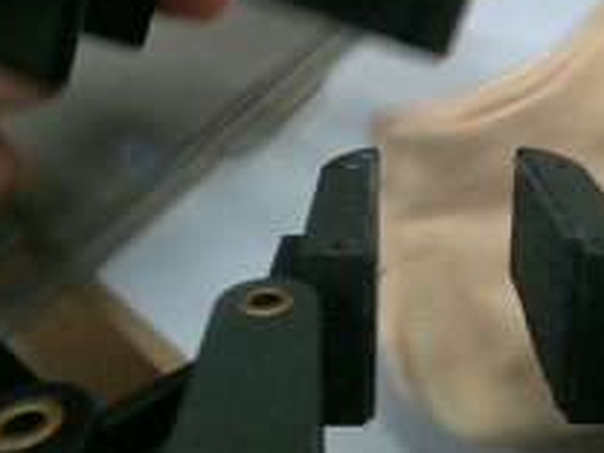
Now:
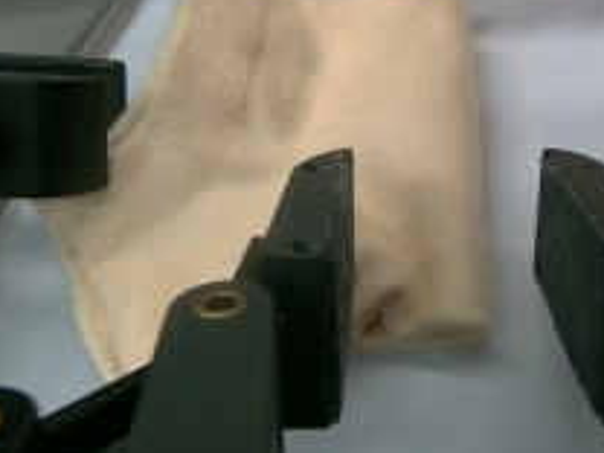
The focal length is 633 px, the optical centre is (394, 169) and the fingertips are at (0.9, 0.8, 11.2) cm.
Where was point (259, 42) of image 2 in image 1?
out of view
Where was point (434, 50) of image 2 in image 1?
out of view
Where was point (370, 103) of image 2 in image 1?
out of view
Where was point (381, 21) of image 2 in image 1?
out of view
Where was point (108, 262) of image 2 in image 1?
[421, 221]
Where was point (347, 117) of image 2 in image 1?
out of view
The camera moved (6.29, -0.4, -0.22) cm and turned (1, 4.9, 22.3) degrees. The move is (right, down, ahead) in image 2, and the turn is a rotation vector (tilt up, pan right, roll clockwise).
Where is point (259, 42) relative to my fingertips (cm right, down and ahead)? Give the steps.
In image 1: out of view, so can't triangulate
Depth by eye ≈ 14.2 cm
Right of the camera = (x - centre x) * depth / focal length = (259 - 394) * 14.2 / 633 = -3.0 cm
Down from the camera = (y - centre y) * depth / focal length = (42 - 169) * 14.2 / 633 = -2.8 cm
From the fingertips = (right, down, depth) - fingertips = (-3.0, -2.8, 14.2) - (0.9, 0.8, 11.2) = (-3.9, -3.6, 3.0) cm
Between the fingers? no
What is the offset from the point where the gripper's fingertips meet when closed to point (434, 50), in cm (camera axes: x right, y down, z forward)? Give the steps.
In image 1: out of view, so can't triangulate
Depth by eye ≈ 12.7 cm
Right of the camera = (x - centre x) * depth / focal length = (434 - 394) * 12.7 / 633 = 0.8 cm
Down from the camera = (y - centre y) * depth / focal length = (50 - 169) * 12.7 / 633 = -2.4 cm
From the fingertips = (right, down, depth) - fingertips = (0.8, -2.4, 12.7) - (0.9, 0.8, 11.2) = (-0.1, -3.2, 1.5) cm
Between the fingers? no
